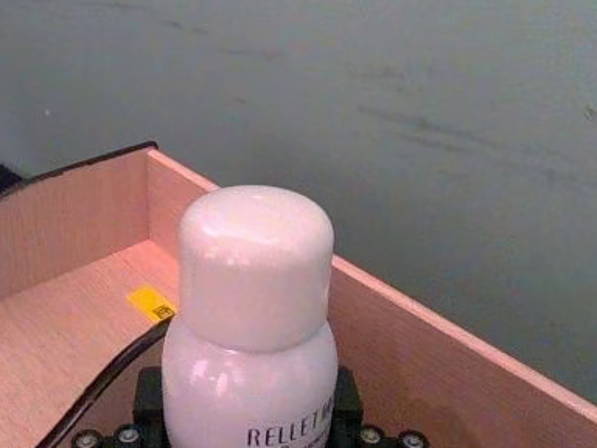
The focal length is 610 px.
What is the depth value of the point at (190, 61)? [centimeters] 35.9
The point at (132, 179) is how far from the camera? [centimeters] 30.2
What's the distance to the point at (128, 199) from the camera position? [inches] 12.0
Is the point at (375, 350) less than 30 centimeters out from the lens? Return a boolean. true
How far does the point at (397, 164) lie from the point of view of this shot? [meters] 0.305
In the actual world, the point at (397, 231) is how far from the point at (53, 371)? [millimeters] 178
